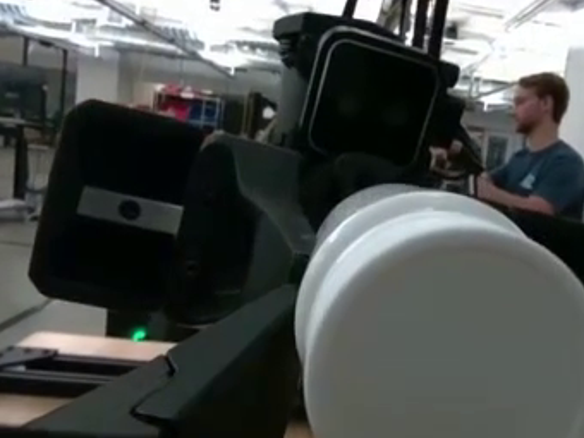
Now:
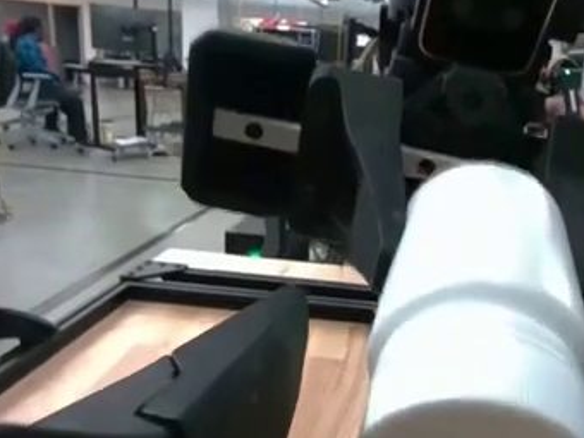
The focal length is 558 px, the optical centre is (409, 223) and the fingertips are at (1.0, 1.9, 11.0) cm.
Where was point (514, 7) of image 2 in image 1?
[396, 107]
